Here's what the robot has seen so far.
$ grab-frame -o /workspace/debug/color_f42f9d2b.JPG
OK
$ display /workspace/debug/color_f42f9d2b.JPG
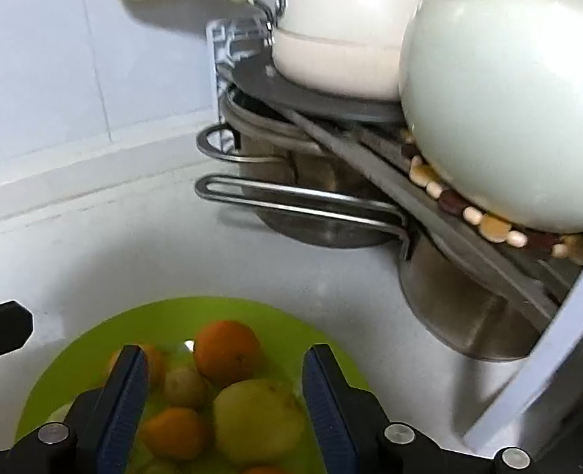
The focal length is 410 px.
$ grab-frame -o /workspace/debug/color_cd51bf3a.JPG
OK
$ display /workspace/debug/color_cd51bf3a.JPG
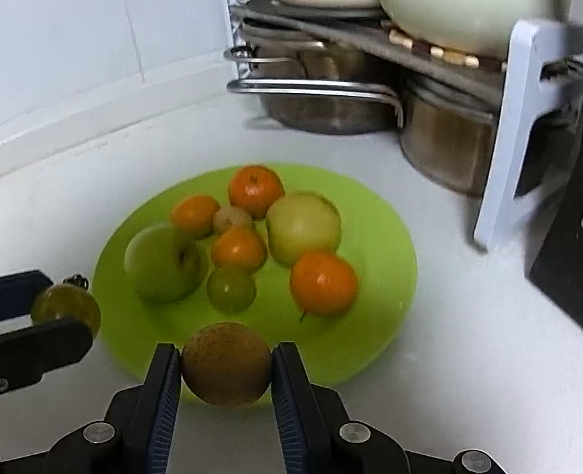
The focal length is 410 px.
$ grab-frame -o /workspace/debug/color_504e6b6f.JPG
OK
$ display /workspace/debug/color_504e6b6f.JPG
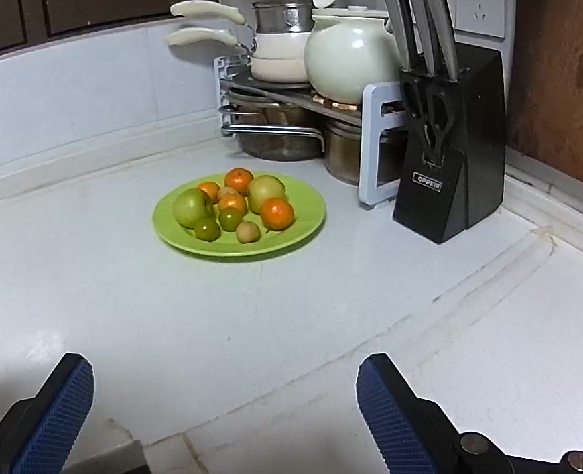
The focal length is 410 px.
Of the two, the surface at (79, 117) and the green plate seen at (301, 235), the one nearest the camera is the green plate seen at (301, 235).
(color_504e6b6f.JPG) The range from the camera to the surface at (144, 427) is twenty-seven centimetres.
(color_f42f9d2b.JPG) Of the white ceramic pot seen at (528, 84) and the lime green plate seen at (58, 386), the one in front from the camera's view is the white ceramic pot.
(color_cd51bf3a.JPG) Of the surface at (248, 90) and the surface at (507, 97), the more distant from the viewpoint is the surface at (248, 90).
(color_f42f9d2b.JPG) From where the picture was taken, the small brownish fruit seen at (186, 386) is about twenty-two centimetres away.
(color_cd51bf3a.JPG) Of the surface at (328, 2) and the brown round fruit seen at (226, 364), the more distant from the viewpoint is the surface at (328, 2).
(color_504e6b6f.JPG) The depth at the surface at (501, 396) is thirty centimetres.
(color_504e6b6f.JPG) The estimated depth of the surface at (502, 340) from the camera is thirty-five centimetres.
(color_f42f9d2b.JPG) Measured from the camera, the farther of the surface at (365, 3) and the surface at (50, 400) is the surface at (365, 3).
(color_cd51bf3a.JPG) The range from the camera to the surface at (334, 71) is thirty-eight centimetres.
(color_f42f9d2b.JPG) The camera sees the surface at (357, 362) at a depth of twenty-eight centimetres.
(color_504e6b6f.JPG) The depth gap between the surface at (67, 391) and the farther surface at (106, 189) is fifty-four centimetres.
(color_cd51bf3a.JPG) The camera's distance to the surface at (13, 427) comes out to nineteen centimetres.
